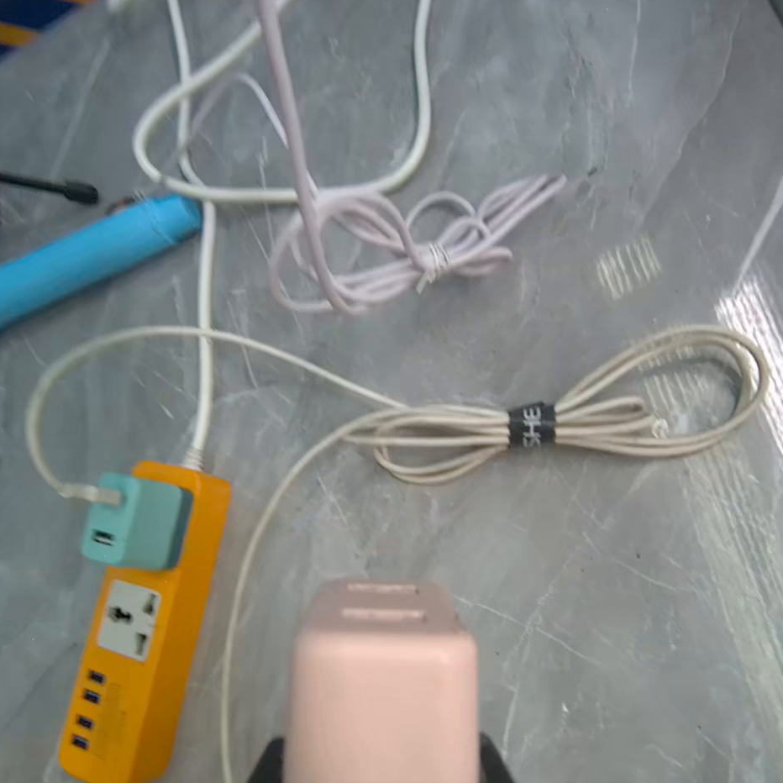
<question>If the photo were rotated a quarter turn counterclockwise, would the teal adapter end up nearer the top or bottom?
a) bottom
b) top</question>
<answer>a</answer>
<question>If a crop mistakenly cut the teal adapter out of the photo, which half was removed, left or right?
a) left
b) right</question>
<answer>a</answer>
